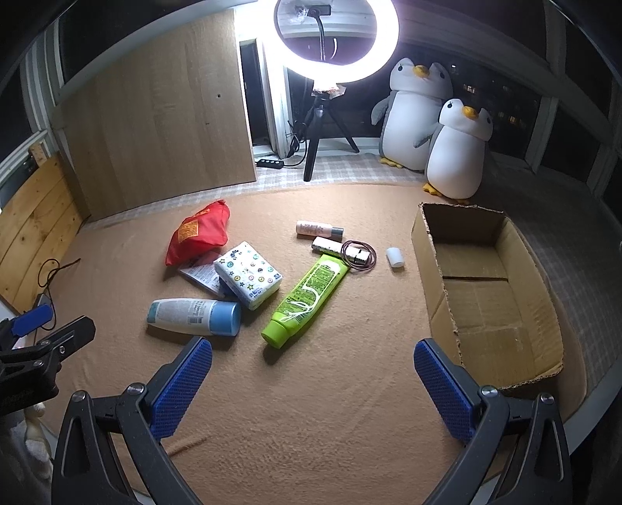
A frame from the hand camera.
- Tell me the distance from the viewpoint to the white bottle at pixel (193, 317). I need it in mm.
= 261
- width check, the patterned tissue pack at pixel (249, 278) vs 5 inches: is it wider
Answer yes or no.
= No.
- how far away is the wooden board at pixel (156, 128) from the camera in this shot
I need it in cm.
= 38.0
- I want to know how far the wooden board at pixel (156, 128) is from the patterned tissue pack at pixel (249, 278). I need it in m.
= 0.434
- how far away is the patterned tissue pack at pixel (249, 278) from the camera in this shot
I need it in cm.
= 28.1
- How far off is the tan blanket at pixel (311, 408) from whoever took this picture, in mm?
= 217
